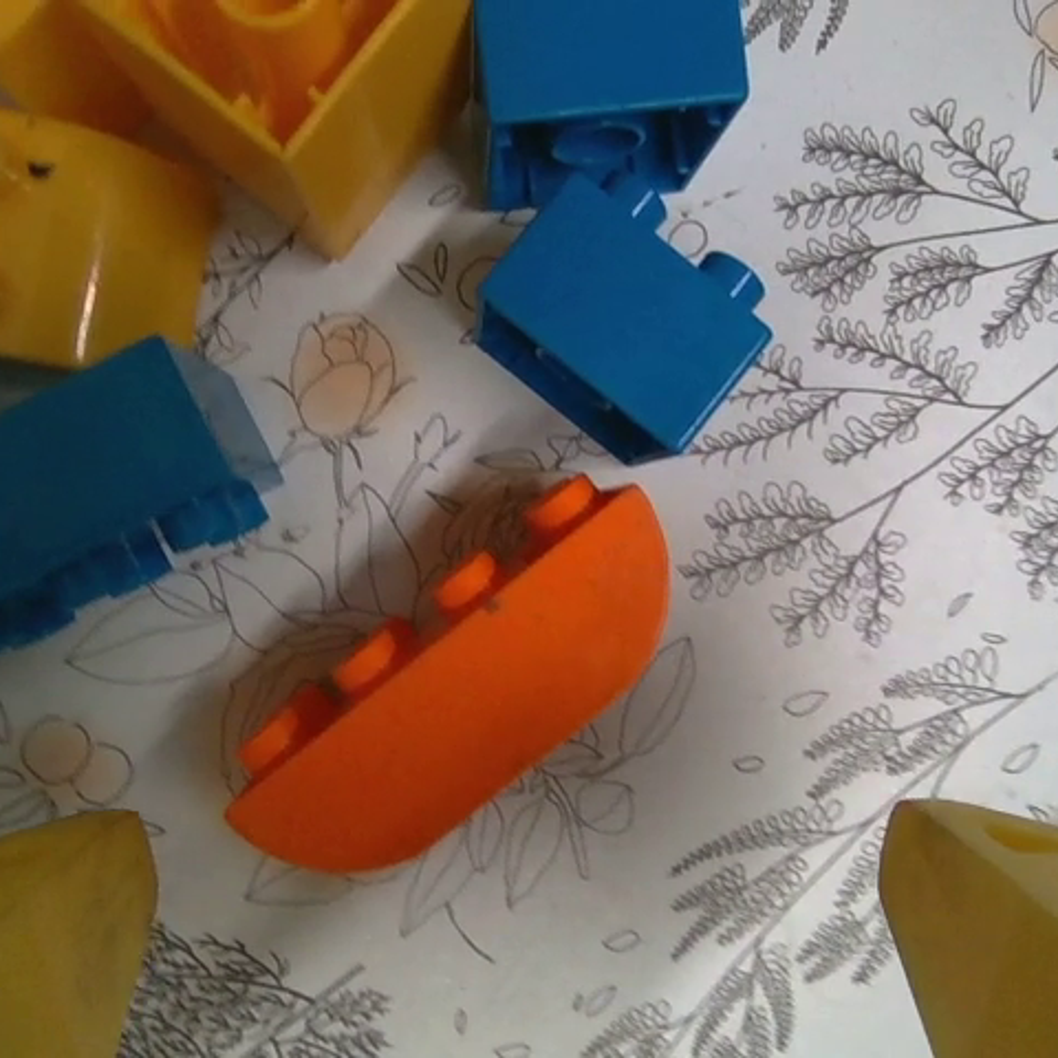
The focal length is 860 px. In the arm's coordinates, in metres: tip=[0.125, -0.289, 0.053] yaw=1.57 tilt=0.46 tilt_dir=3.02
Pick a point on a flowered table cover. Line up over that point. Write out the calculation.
Flowered table cover: at (929, 523)
Spot straight below the gripper: (506, 793)
Error right in the picture: about 0.069 m
Error up in the picture: about 0.034 m
Picture right, in the arm's axes = (cos(yaw), sin(yaw)) = (cos(1.57), sin(1.57)) = (0.001, 1.000)
Picture up, in the arm's axes = (-sin(yaw), cos(yaw)) = (-1.000, 0.001)
Move = error right * picture right + error up * picture up = 0.069 * (0.001, 1.000) + 0.034 * (-1.000, 0.001) = (-0.034, 0.069) m
New position = tip + move = (0.125, -0.289) + (-0.034, 0.069) = (0.091, -0.220) m
Distance to move = sqrt((-0.034)^2 + 0.069^2) = 0.077 m
Lined up already (within 0.02 m)? 0.077 >= 0.02, so no
